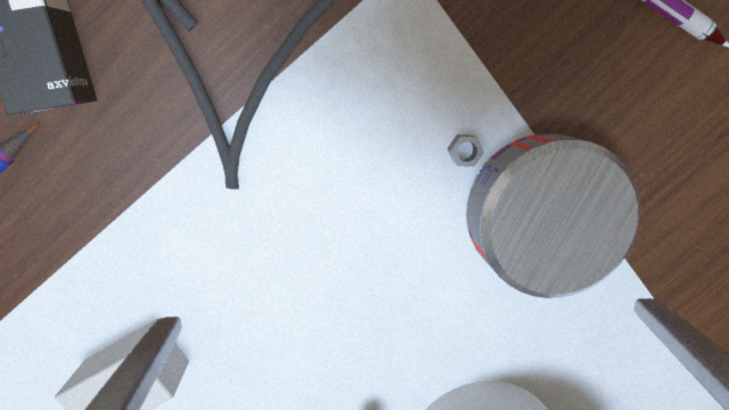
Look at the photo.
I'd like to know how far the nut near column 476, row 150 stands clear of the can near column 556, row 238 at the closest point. around 0.5 centimetres
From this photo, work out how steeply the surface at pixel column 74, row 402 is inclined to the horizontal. around 0 degrees
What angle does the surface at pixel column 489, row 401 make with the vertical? around 6 degrees
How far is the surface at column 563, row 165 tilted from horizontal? around 0 degrees
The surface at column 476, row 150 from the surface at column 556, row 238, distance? around 6.1 centimetres
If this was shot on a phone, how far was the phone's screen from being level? around 15 degrees
